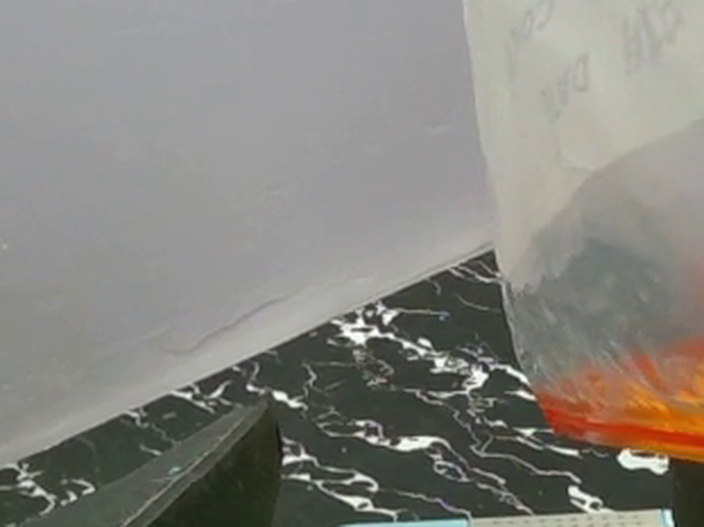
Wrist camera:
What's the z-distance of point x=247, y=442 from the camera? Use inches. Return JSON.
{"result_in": 5.3}
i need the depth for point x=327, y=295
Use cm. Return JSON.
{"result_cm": 72.6}
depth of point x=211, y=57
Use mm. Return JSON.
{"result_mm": 631}
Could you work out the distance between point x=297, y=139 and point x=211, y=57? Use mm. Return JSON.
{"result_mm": 91}
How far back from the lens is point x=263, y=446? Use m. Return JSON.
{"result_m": 0.146}
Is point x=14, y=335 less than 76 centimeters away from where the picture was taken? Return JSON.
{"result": true}
